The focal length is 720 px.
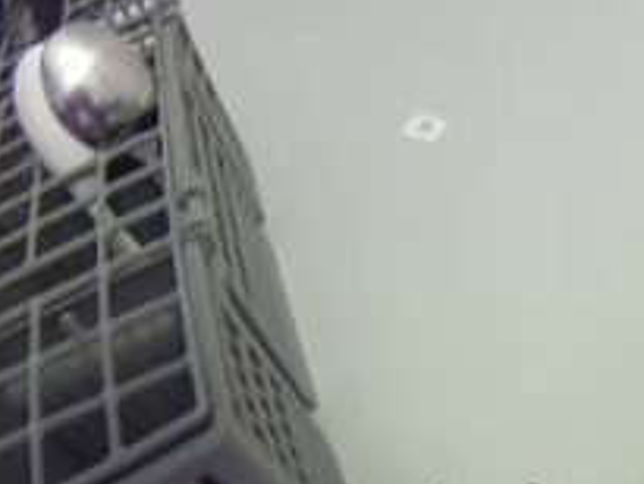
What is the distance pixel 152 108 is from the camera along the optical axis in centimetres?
19.5

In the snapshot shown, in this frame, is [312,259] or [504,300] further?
[312,259]

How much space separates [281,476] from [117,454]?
40 mm

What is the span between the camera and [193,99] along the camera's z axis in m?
0.214

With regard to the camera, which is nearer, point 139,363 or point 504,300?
point 139,363

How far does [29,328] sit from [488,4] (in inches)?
12.50

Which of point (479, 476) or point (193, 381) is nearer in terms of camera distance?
point (193, 381)

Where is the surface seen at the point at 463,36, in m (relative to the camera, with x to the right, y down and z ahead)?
(0.072, -0.113, 0.372)

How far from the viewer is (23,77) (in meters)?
0.182

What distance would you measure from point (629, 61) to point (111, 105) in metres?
0.256

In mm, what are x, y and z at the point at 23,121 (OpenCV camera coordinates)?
(-85, -35, 187)

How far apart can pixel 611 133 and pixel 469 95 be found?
0.073 meters

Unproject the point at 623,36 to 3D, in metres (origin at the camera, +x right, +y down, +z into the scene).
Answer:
(0.151, -0.111, 0.338)

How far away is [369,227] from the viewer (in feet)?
1.000

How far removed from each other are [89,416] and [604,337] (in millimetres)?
181

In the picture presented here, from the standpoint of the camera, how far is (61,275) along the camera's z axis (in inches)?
6.59

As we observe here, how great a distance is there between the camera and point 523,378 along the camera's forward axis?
24.0cm

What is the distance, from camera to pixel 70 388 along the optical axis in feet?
0.470

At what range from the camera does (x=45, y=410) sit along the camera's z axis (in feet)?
0.463

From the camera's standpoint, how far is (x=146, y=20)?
0.235 metres

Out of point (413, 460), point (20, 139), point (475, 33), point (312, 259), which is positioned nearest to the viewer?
point (20, 139)

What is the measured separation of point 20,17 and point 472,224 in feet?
0.648

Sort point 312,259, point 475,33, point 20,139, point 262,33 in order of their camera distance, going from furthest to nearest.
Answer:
point 262,33
point 475,33
point 312,259
point 20,139
